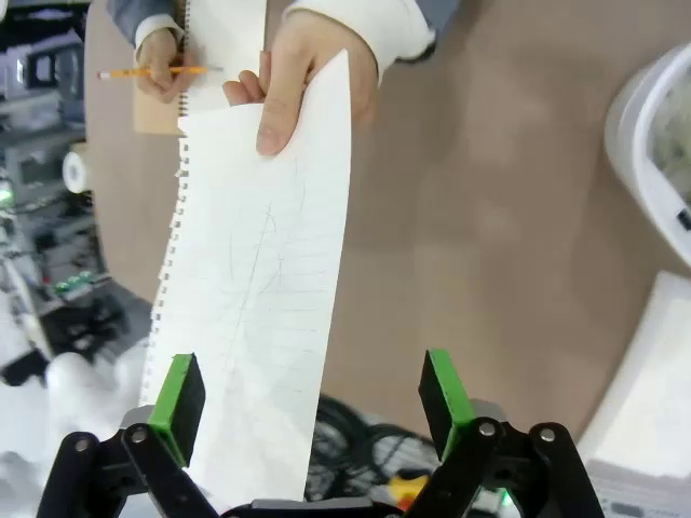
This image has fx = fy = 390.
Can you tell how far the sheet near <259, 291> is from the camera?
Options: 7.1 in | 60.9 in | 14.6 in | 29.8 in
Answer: 7.1 in
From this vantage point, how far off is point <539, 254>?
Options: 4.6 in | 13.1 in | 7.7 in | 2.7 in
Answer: 13.1 in
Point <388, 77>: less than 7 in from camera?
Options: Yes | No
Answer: No
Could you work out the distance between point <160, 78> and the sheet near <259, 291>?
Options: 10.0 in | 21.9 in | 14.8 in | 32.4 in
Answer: 14.8 in
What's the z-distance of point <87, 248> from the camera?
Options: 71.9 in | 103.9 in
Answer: 103.9 in
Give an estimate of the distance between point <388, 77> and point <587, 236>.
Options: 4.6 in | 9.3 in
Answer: 9.3 in
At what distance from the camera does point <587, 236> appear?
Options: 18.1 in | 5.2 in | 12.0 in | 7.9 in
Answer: 12.0 in
